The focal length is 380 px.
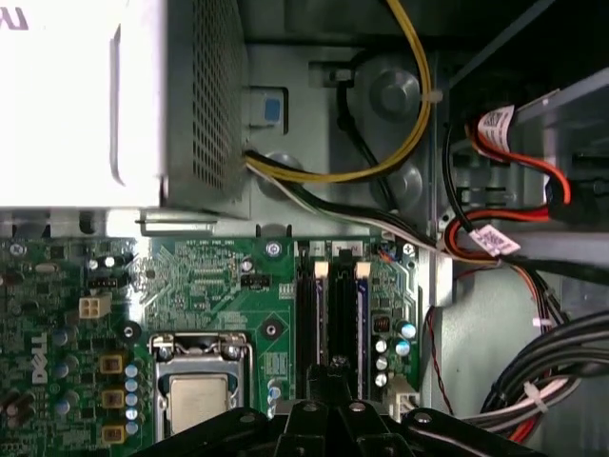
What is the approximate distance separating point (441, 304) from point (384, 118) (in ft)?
0.364

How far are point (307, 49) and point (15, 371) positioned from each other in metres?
0.236

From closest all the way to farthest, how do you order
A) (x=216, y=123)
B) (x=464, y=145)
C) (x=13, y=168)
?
(x=13, y=168) < (x=216, y=123) < (x=464, y=145)

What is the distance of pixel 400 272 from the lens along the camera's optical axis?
20.6 centimetres

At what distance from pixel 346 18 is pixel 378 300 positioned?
0.144 meters

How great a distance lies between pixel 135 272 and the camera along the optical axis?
0.651 ft

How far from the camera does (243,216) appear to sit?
0.589ft

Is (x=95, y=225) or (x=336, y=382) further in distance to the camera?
(x=95, y=225)

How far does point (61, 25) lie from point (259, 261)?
152 mm

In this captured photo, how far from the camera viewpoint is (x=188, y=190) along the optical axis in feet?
0.244

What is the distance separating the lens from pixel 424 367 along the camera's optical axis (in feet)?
0.712

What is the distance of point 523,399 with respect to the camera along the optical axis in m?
0.159

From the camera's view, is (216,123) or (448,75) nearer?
(216,123)

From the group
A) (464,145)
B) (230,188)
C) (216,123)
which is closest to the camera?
(216,123)

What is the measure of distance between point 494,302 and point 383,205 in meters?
0.092

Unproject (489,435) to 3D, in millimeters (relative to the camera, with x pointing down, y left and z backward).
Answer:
(50, -46, -92)

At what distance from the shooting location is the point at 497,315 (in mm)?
229

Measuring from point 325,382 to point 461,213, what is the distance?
8.4 centimetres

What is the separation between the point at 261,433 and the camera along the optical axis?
10.3cm

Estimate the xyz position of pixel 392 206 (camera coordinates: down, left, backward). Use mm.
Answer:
(-15, -49, -212)

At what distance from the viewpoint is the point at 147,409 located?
197 millimetres

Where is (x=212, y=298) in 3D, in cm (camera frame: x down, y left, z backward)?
(3.5, 4.9, -20.1)

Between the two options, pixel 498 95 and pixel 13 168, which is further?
pixel 498 95
